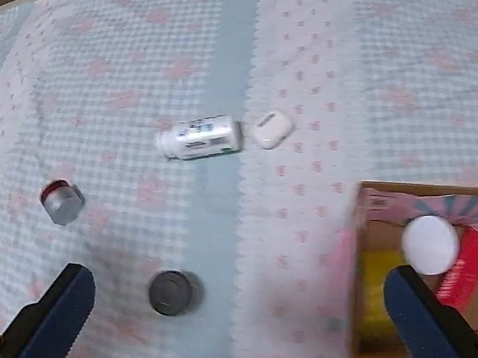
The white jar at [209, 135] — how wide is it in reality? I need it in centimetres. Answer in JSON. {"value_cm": 4.7}
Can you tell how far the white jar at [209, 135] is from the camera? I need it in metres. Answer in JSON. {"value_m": 0.422}
